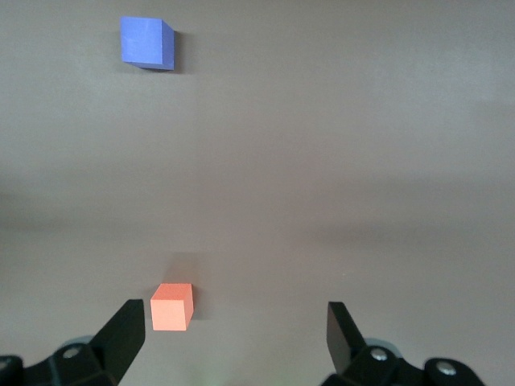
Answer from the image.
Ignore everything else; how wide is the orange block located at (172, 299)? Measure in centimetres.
7.6 cm, roughly.
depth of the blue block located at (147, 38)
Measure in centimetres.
About 44.3 cm.
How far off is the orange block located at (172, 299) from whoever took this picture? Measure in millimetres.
Depth: 553 mm.
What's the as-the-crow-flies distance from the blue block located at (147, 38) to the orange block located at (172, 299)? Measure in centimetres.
Estimated: 42.6 cm.
